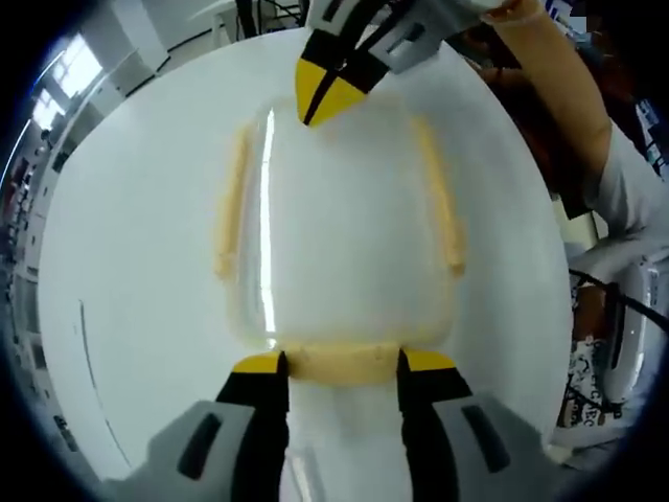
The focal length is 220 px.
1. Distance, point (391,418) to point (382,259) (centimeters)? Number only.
10.5
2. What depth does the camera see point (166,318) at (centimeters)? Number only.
12.4
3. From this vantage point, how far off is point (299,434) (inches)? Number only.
4.2
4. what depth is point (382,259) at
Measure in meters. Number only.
0.132
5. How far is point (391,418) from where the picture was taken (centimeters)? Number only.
10.8
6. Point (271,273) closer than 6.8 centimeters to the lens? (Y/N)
N
